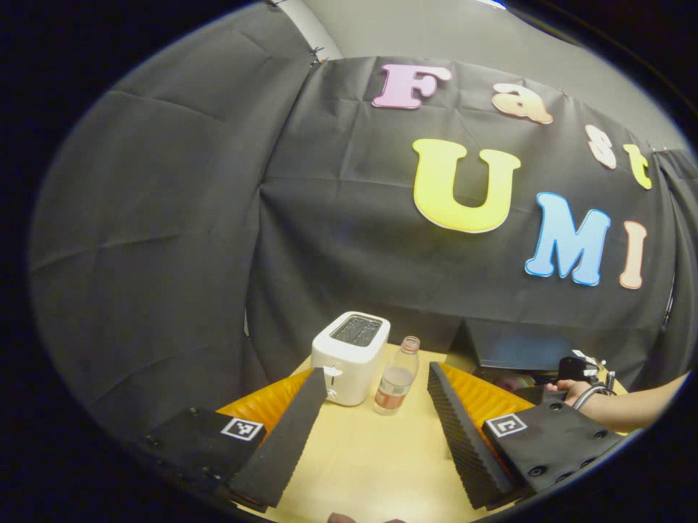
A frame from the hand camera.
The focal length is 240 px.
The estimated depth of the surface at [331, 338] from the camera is 0.47 meters.
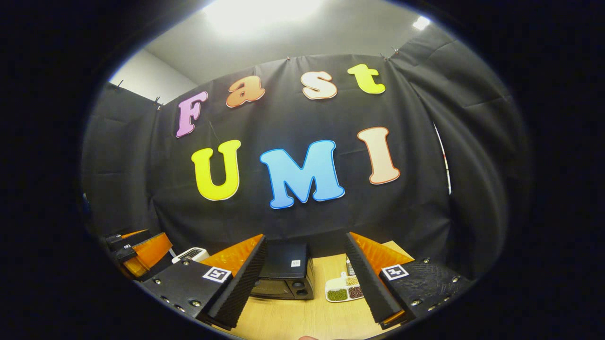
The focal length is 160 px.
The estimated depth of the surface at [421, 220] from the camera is 0.60 meters.
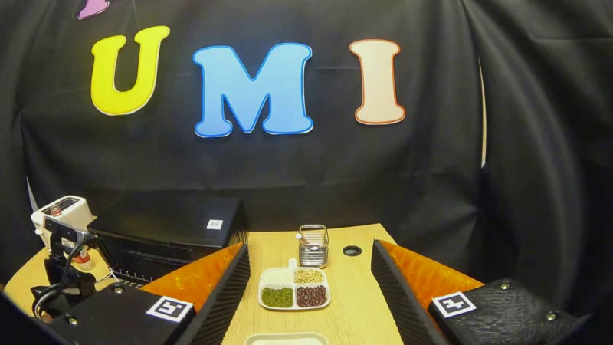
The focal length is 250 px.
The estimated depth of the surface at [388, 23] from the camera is 0.59 meters.
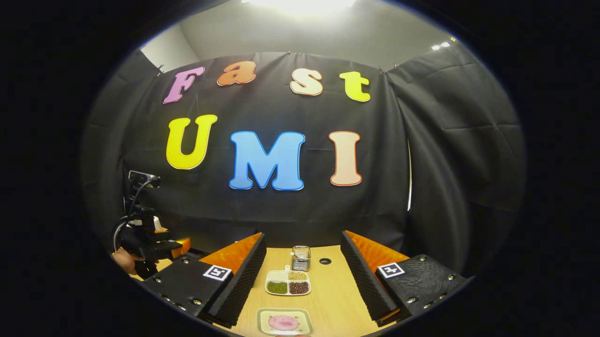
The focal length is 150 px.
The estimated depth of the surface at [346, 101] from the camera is 0.69 meters.
